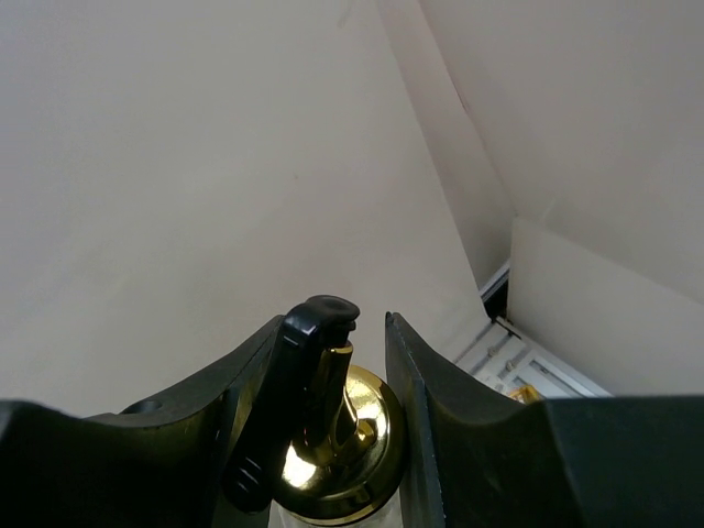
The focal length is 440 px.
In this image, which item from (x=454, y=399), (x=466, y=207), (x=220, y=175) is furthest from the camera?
(x=466, y=207)

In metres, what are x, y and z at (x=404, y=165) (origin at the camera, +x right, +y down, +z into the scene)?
(0.043, -0.087, 0.374)

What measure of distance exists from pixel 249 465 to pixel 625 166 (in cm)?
32.9

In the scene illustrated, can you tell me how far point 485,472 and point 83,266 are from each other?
0.283 meters

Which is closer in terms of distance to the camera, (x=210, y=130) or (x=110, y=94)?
(x=110, y=94)

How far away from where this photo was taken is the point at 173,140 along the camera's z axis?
0.261m

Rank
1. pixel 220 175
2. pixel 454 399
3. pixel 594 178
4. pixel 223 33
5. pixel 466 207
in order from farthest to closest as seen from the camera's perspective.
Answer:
1. pixel 466 207
2. pixel 594 178
3. pixel 220 175
4. pixel 223 33
5. pixel 454 399

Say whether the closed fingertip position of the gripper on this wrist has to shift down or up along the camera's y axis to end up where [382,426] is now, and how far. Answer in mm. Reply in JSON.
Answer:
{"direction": "down", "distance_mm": 21}

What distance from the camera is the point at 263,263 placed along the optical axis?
337 millimetres

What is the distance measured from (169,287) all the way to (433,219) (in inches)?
9.79

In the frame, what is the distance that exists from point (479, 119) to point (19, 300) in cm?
36.8

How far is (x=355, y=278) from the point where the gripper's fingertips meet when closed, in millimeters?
253

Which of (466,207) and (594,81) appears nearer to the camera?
(594,81)

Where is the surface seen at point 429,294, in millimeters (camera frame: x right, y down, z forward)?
(83, 30, 479)

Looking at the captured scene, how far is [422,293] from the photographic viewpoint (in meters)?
0.471

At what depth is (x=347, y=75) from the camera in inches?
12.08

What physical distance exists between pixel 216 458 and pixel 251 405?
0.022m

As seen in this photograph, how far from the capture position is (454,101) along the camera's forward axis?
0.376 metres

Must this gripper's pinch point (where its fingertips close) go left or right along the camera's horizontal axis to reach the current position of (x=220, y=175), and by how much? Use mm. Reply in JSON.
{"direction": "left", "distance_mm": 83}

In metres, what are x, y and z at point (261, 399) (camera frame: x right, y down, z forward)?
(-0.020, 0.028, 0.093)

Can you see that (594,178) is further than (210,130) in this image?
Yes

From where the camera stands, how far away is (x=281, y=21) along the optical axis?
268mm

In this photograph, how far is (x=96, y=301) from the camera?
27.7 cm

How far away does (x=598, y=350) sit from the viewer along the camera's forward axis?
1.574ft

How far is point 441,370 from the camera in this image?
94mm

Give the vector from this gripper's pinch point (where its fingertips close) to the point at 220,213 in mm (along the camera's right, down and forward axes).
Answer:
(-87, -56, 150)

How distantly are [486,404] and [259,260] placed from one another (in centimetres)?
27.8
